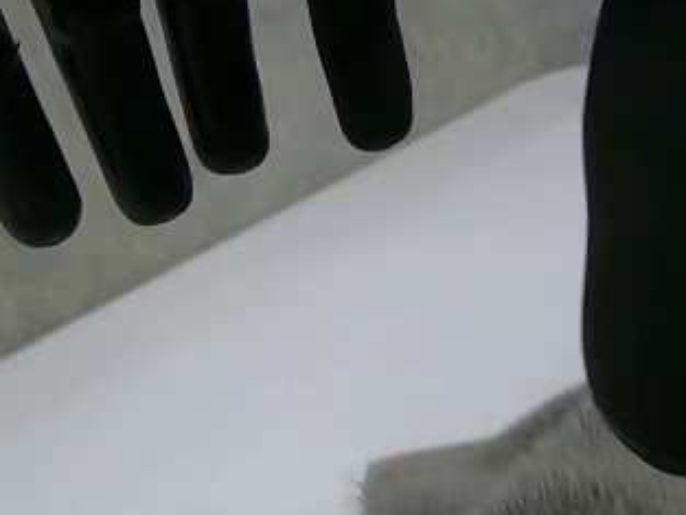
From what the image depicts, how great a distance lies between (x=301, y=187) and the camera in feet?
2.602

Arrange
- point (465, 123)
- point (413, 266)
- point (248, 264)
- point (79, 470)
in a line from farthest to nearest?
1. point (465, 123)
2. point (248, 264)
3. point (413, 266)
4. point (79, 470)

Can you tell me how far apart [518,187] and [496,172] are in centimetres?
5.9

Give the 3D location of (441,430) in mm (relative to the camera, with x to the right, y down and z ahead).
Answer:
(39, 68, 335)

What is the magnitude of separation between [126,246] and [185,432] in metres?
0.318

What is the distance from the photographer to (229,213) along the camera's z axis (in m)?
0.751

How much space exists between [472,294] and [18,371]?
13.19 inches

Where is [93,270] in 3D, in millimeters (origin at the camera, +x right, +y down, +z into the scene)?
(-198, 11, 681)

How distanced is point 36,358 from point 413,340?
1.044 feet

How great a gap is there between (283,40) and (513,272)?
1.314ft

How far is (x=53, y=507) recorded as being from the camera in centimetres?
38.0

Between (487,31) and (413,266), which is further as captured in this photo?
(487,31)

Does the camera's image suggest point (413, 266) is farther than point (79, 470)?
Yes

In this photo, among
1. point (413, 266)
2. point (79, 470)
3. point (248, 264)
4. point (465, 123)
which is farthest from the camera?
point (465, 123)

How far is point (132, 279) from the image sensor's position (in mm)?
700

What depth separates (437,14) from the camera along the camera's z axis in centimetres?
88.1

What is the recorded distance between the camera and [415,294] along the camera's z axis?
475 millimetres

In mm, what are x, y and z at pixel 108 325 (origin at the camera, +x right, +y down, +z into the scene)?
(-171, 50, 624)

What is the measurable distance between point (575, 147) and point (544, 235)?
168 mm

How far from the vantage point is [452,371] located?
0.377 m

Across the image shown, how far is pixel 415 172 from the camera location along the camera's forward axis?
746mm

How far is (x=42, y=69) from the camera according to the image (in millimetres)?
648
